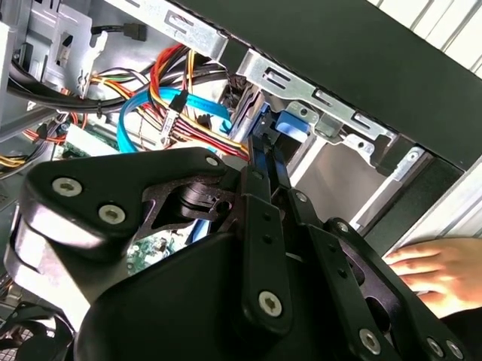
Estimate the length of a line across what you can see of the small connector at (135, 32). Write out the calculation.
Real size ≈ 2.0 cm
Opposite edges: (123, 32), (146, 32)
Size in the image = 146 - 123 = 23 px
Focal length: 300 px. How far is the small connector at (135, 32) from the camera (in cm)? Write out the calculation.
Distance from the camera = focal length · real size / size in the image = 300 · 2.0 / 23 = 26.1 cm
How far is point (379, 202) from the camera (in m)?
0.160
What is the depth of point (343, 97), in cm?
13.2
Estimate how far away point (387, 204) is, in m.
0.158
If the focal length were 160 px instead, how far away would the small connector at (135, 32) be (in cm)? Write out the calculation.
Distance from the camera = focal length · real size / size in the image = 160 · 2.0 / 23 = 13.9 cm
